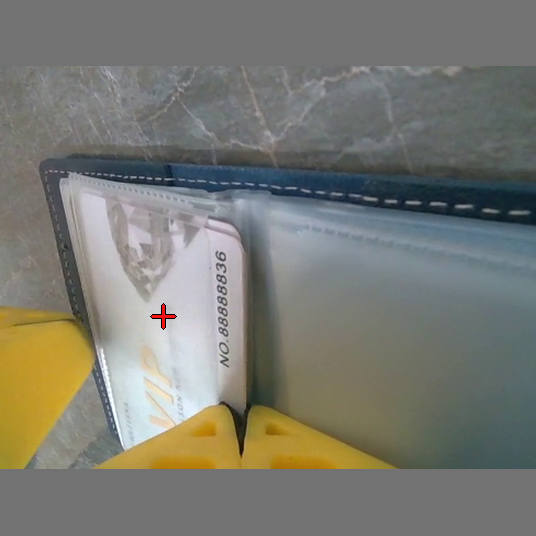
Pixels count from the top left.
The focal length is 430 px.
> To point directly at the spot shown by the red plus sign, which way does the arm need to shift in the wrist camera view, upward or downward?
up
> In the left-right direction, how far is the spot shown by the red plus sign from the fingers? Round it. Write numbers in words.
left: two centimetres
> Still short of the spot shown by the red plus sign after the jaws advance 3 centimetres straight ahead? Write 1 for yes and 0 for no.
0
